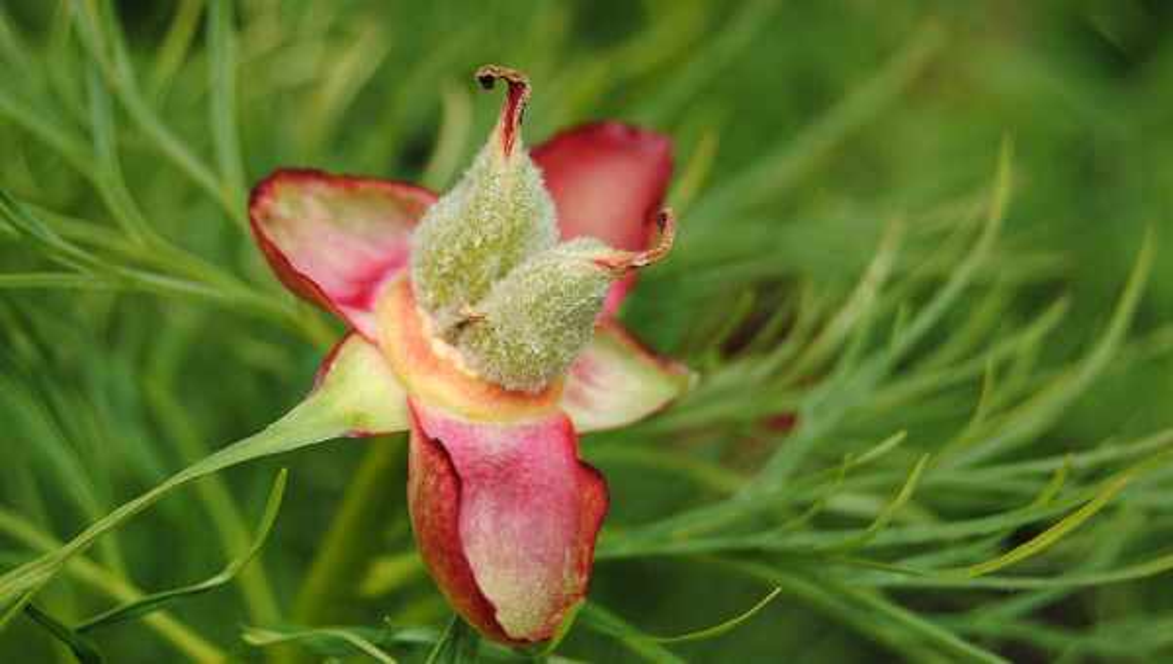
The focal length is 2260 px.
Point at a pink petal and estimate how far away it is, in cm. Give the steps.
Position in the image: (505, 518)
Edges: (438, 409), (552, 635)
Size in the image = sqrt((552 - 438)^2 + (635 - 409)^2) = 253 px
Real size: about 1.9 cm
Depth = focal length * real size / size in the image = 2260 * 1.9 / 253 = 17.0 cm
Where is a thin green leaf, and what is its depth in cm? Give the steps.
Position in the image: (202, 584)
Edges: (79, 631), (288, 473)
Size in the image = sqrt((288 - 79)^2 + (631 - 473)^2) = 262 px
Real size: about 2.0 cm
Depth = focal length * real size / size in the image = 2260 * 2.0 / 262 = 17.3 cm
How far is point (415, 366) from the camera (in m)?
0.183
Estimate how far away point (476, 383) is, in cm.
18.4
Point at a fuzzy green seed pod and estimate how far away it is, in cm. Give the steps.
Position in the image: (483, 217)
Edges: (438, 331), (528, 86)
Size in the image = sqrt((528 - 438)^2 + (331 - 86)^2) = 261 px
Real size: about 2.1 cm
Depth = focal length * real size / size in the image = 2260 * 2.1 / 261 = 18.2 cm
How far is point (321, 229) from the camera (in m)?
0.191
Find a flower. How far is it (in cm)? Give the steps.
Position in the image: (493, 340)
Edges: (477, 75), (532, 641)
Size in the image = sqrt((532 - 477)^2 + (641 - 75)^2) = 569 px
Real size: about 4.6 cm
Depth = focal length * real size / size in the image = 2260 * 4.6 / 569 = 18.3 cm
